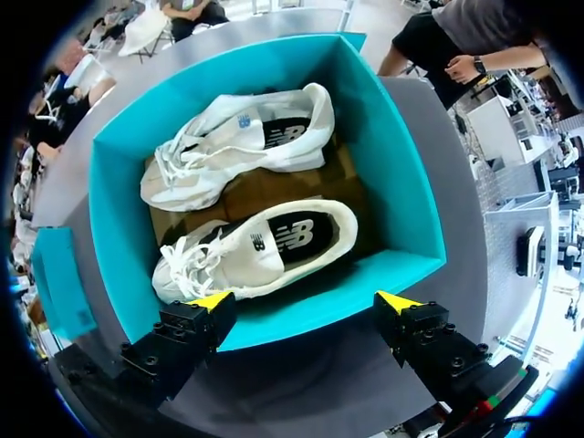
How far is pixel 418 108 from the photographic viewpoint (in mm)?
312

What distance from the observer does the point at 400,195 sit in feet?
0.656

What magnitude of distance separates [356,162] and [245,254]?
20.6cm

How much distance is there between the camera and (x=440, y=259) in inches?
6.14

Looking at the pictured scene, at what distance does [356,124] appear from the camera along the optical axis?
0.231 meters

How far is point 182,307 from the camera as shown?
7.3 centimetres

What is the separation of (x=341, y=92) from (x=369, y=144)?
9.0 centimetres

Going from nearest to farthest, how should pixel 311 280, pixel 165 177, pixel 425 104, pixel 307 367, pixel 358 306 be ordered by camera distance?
pixel 358 306 < pixel 165 177 < pixel 311 280 < pixel 307 367 < pixel 425 104

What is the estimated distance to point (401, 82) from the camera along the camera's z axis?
1.023 ft

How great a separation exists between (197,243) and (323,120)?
0.195 m

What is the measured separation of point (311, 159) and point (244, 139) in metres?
0.096

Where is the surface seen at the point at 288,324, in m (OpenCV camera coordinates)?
(-0.014, 0.088, 0.152)

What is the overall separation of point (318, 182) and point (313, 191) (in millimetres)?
15

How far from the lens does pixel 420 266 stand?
0.540 ft

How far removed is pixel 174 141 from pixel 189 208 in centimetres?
9.8

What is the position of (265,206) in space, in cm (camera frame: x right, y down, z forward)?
(-5.7, -2.6, 27.5)

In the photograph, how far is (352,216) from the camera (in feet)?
0.529

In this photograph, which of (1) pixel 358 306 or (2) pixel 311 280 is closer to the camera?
(1) pixel 358 306

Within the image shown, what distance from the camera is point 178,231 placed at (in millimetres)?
258

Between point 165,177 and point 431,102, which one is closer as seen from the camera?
point 165,177

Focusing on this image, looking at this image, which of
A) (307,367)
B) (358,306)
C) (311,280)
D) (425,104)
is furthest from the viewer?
(425,104)

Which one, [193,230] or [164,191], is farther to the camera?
[193,230]

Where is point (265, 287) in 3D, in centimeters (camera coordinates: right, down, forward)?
(-3.7, 5.9, 17.0)
